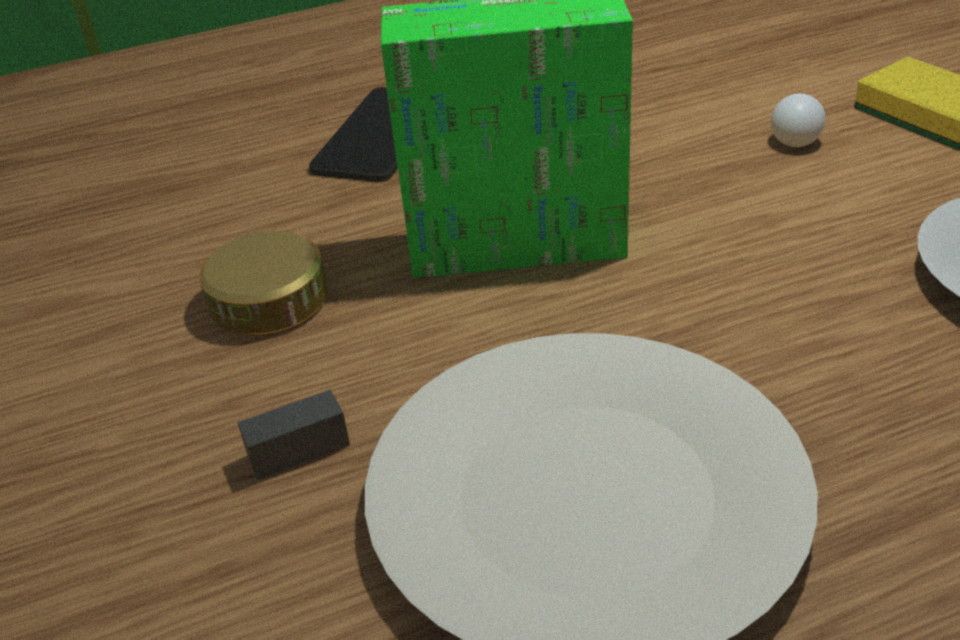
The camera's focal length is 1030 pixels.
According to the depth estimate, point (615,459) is 59.0 centimeters from the camera.
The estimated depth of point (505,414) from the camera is 62.2 centimeters.
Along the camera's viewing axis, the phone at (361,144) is 89.6 centimeters out.
